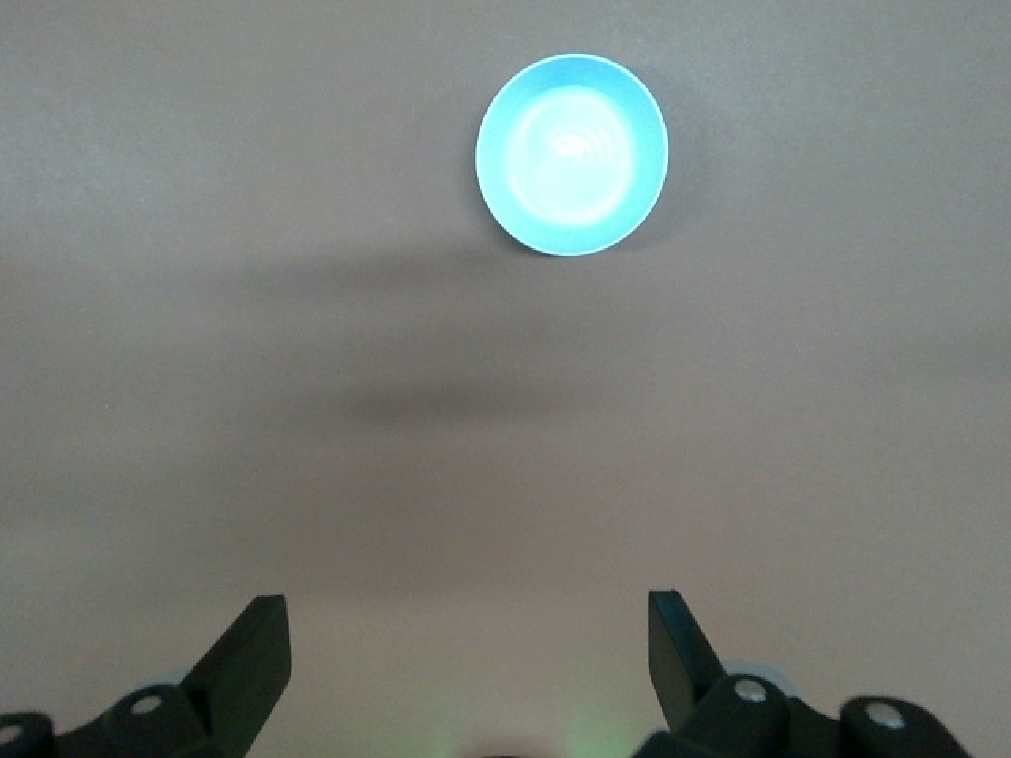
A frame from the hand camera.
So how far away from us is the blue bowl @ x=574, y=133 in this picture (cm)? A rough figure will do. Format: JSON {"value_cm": 41}
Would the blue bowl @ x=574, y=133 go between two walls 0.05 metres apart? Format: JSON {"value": false}
